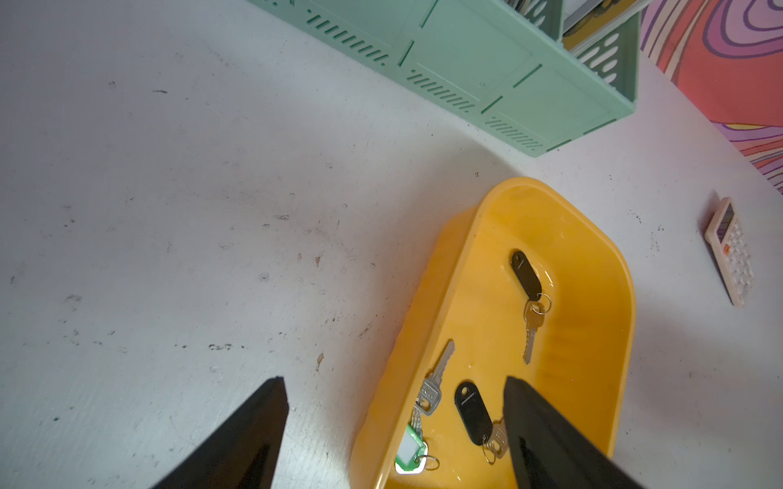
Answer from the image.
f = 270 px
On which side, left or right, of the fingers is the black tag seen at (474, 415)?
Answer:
For alignment with the black tag seen at (474, 415), the direction of travel is right.
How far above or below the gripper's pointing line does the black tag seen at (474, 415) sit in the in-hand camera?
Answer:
In the gripper frame, the vertical correction needed to align with the black tag seen at (474, 415) is 126 millimeters down.
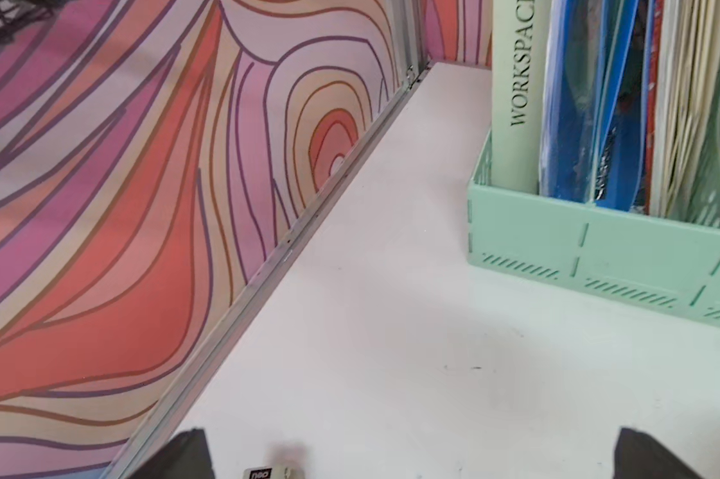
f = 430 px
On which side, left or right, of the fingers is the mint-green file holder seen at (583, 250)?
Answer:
For alignment with the mint-green file holder seen at (583, 250), the direction of travel is right.
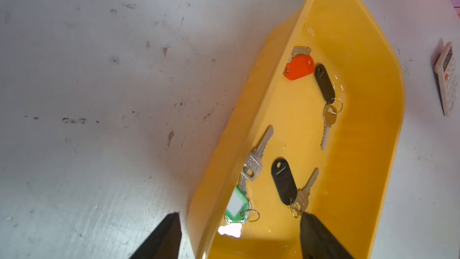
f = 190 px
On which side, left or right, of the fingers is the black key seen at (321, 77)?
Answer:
For alignment with the black key seen at (321, 77), the direction of travel is right.
